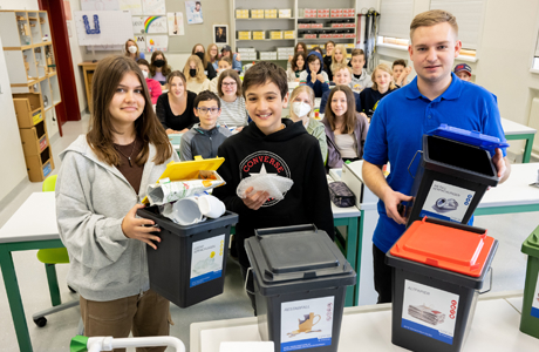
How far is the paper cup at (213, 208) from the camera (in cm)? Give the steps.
Edge pixels: (198, 206), (225, 207)
Physical size ≈ 7.5 cm
Size in pixels = sqrt((225 - 198)^2 + (207 - 206)^2) = 27 px
Focal length ≈ 400 px
Distance = focal length * physical size / size in pixels = 400 * 7.5 / 27 = 111.1 cm
